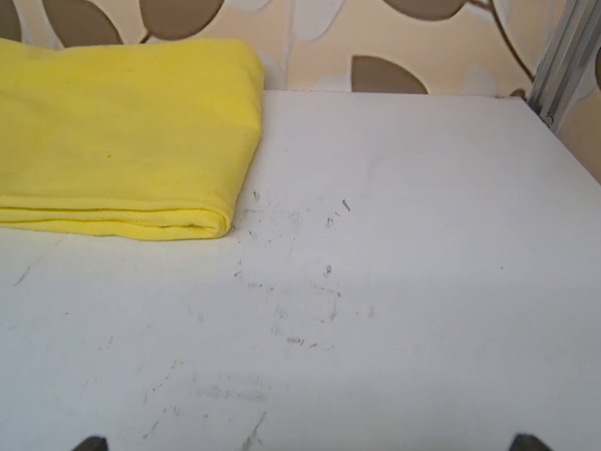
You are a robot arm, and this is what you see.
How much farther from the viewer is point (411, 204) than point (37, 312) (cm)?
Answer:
~8.3 centimetres
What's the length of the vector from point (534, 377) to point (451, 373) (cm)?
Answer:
~4.4 centimetres
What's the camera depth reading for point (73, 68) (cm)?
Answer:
~38.8 centimetres
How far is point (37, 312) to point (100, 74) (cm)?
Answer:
~24.6 centimetres
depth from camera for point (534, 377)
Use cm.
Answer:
~21.0 centimetres
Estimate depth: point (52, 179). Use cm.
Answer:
~28.3 centimetres
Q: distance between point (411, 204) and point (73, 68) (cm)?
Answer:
~33.6 centimetres
